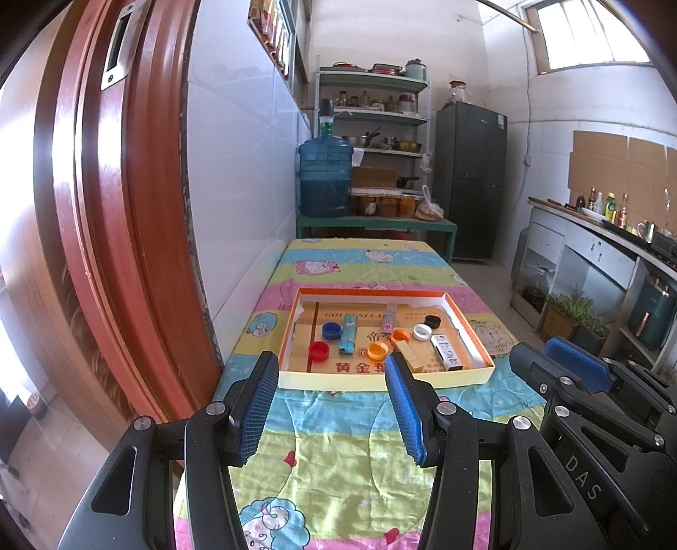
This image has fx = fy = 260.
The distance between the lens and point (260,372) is one hundred two millimetres.
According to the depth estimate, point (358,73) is one thousand six hundred sixty-one millimetres from the camera.
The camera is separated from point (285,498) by one hundred ninety millimetres.
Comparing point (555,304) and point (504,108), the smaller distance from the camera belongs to point (555,304).
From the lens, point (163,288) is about two hundred nineteen millimetres away.
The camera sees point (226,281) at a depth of three hundred sixty-nine millimetres.
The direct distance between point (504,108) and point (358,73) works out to one thousand five hundred twenty-six millimetres.
